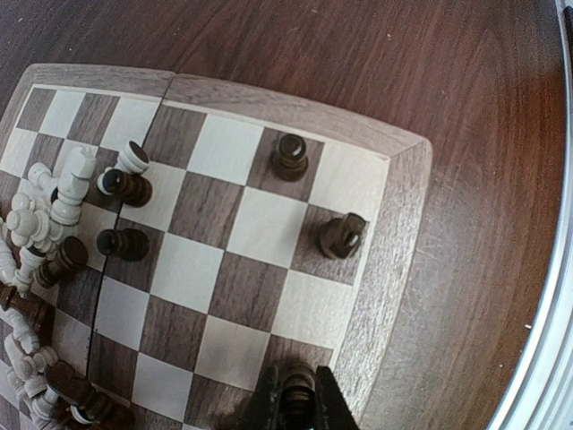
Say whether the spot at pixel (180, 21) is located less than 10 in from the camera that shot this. yes
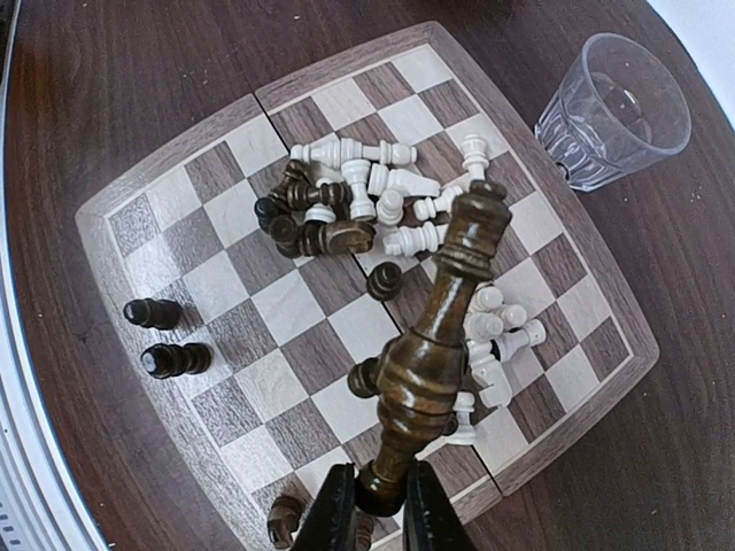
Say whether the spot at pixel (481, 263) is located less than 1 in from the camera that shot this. no
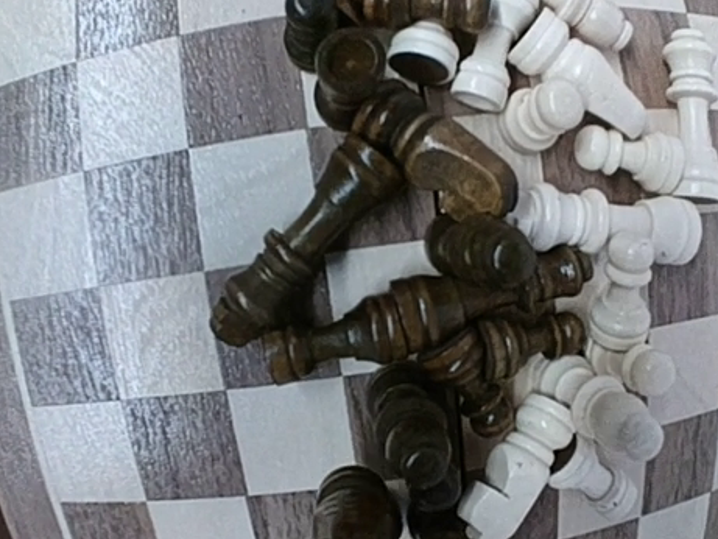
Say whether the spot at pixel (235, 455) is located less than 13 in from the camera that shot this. yes
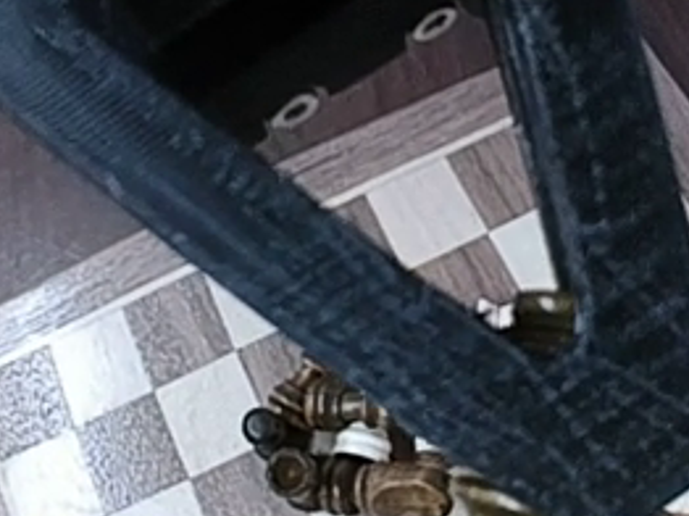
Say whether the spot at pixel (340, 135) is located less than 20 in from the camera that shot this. yes
